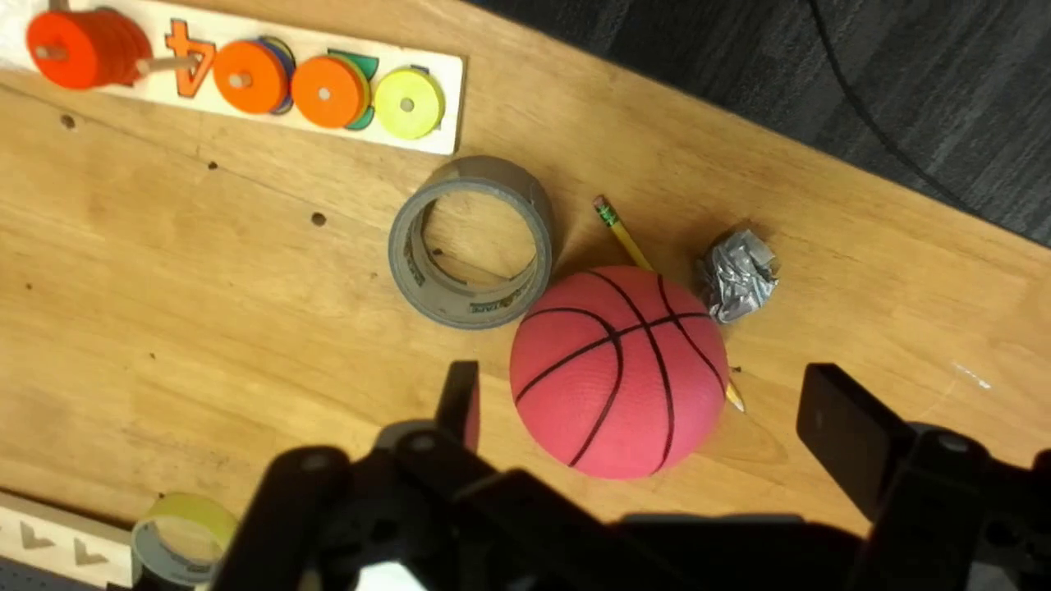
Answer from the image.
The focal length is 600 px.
Question: Looking at the picture, what's the actual width of the ball?
Answer: 11.2 cm

Question: Please tell me the depth of the ball as seen from the camera.
Answer: 28.1 cm

